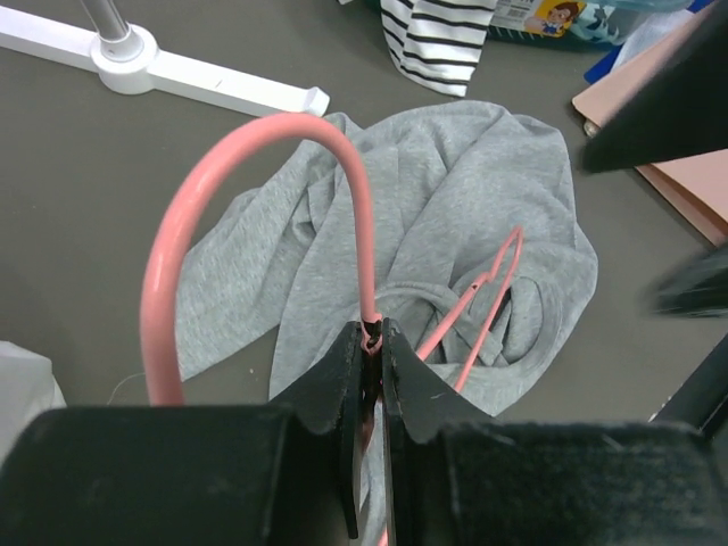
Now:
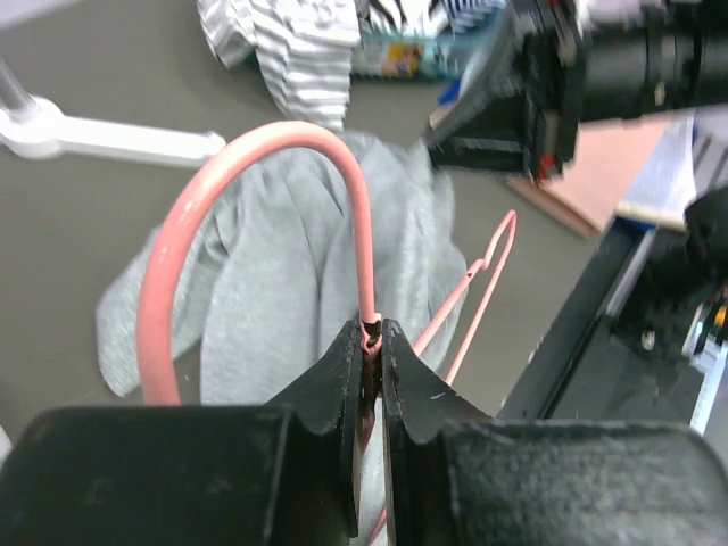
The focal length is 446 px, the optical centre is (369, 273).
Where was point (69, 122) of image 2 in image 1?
[163, 55]
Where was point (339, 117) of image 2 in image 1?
[463, 81]
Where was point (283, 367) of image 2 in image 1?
hidden
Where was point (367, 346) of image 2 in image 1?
on the gripper
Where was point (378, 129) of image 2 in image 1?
[507, 100]
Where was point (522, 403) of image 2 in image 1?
hidden
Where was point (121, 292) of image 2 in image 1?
[193, 267]
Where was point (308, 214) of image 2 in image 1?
[414, 200]
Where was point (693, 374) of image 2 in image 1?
out of view
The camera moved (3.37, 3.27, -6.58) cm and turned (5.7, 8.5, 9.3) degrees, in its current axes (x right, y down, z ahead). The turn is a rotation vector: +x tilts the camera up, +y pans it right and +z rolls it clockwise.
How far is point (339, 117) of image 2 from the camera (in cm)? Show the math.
In image 1: (463, 81)
Lens distortion: small
Without the rotation = (463, 81) rotated by (-5.7, -8.5, -9.3) degrees = (367, 127)
Disparity in x = 367 - 339 = 28 px
Pixels from centre = 367 - 369 = -2 px
Depth = (focal length * move right - pixels from centre * move ahead) / disparity = (446 * 3.37 - (-2) * (-6.58)) / 28 = (1503.02 - 13.16) / 28 = 1489.86 / 28 = 53.2 cm
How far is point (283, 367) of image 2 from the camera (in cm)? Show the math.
In image 1: hidden, so can't triangulate
Depth ≈ 35.9 cm
